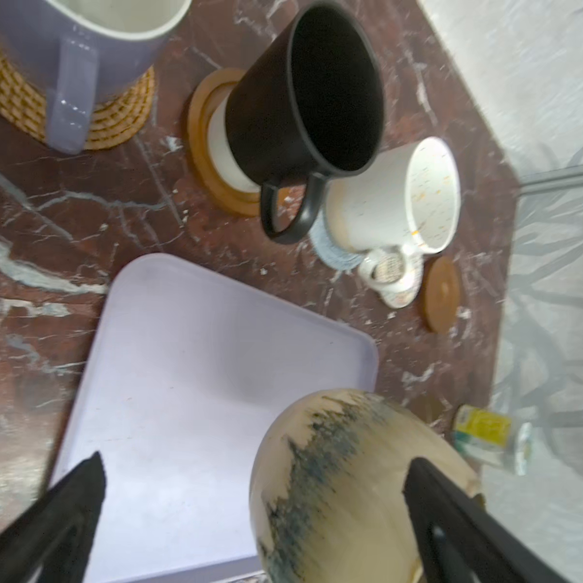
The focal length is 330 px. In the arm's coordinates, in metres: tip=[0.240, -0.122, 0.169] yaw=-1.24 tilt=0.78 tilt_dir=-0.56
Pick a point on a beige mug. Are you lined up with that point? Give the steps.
Beige mug: at (344, 480)
Where the gripper would land, going straight down: (106, 370)
Error right in the picture ≈ 0.050 m
Error up in the picture ≈ -0.019 m
Picture right, in the arm's axes = (cos(yaw), sin(yaw)) = (cos(-1.24), sin(-1.24)) = (0.325, -0.946)
Picture up, in the arm's axes = (-sin(yaw), cos(yaw)) = (0.946, 0.325)
Move = error right · picture right + error up · picture up = 0.050 · (0.325, -0.946) + (-0.019) · (0.946, 0.325) = (-0.002, -0.053) m
New position = tip + move = (0.240, -0.122) + (-0.002, -0.053) = (0.238, -0.175) m
Length of the move = √((-0.002)² + (-0.053)²) = 0.053 m
Lined up (within 0.02 m)? 0.053 ≥ 0.02, so no
